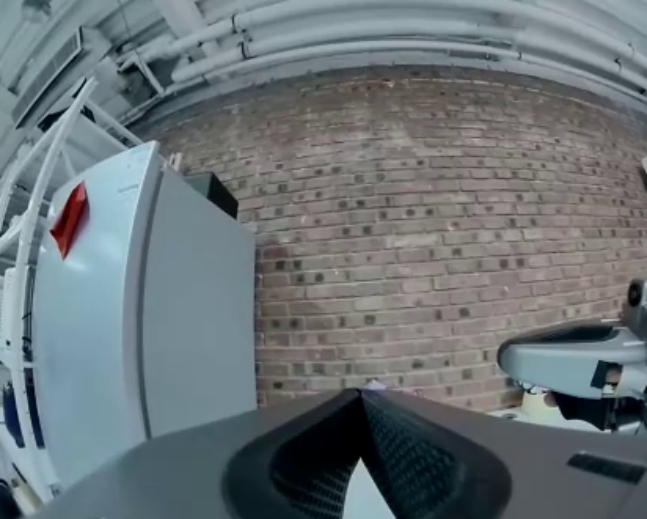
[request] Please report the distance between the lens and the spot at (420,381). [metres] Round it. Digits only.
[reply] 0.76
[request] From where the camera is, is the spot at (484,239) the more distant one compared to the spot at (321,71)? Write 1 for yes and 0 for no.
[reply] 0
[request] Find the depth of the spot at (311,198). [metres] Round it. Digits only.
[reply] 1.03
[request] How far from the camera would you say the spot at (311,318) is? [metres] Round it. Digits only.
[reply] 0.91
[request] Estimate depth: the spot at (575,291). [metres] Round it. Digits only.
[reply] 0.68
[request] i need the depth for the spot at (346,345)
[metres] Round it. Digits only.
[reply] 0.86
